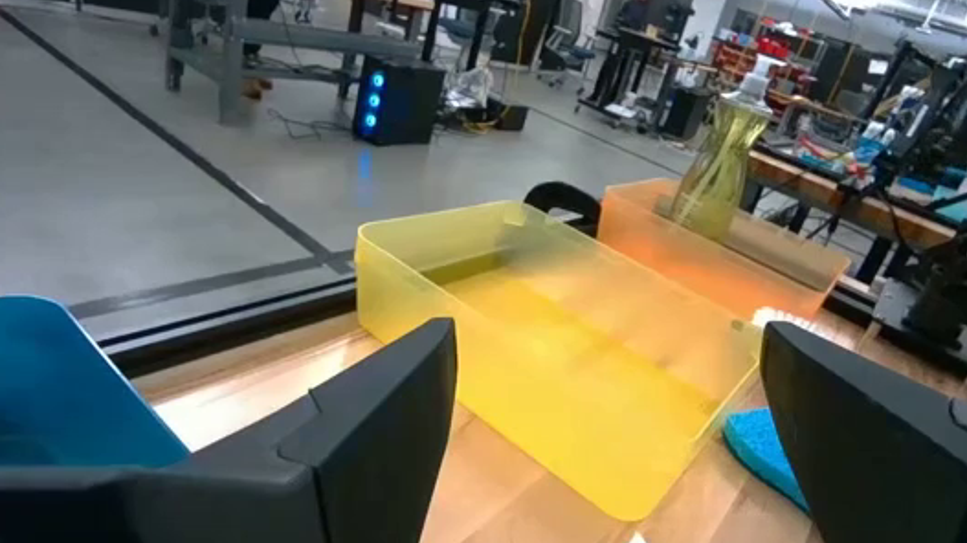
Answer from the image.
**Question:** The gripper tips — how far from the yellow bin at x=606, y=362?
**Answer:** 35.9 centimetres

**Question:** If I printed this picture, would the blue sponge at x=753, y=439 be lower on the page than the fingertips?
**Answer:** Yes

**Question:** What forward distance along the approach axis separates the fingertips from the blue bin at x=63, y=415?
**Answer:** 11.3 centimetres

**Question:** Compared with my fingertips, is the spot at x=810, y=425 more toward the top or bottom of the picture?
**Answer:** Bottom

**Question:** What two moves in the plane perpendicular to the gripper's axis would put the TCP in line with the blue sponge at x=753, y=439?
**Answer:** 11.2 centimetres right, 19.8 centimetres down

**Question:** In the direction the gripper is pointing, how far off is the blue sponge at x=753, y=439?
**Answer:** 23.1 centimetres

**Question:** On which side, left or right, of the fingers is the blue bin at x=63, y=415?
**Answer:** Left

